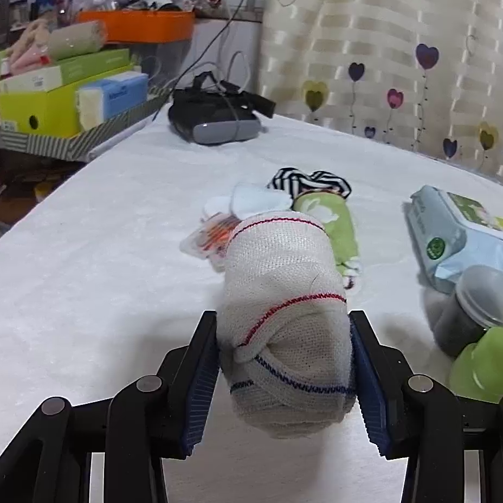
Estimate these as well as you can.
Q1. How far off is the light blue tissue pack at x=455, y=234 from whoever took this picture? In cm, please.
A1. About 29.2 cm from the camera.

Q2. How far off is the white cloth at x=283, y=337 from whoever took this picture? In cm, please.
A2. About 9.0 cm from the camera.

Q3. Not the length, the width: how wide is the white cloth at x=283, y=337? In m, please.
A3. That'd be about 0.041 m.

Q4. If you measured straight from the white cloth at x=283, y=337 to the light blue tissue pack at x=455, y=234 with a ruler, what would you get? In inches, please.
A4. Straight line: 10.4 in.

